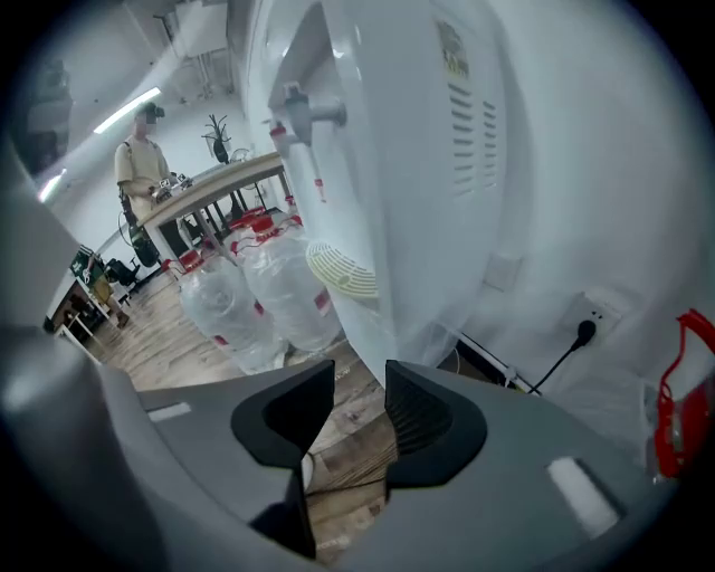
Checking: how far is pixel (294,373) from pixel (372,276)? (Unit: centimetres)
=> About 16.0 centimetres, straight-line.
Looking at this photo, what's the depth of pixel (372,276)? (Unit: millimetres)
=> Around 216 millimetres.
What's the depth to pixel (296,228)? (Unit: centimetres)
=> 44.8 centimetres or so.
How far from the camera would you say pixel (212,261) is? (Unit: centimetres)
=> 44.0 centimetres.
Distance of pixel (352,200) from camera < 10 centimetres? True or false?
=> False
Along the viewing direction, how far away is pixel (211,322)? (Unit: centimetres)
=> Close to 42.3 centimetres.
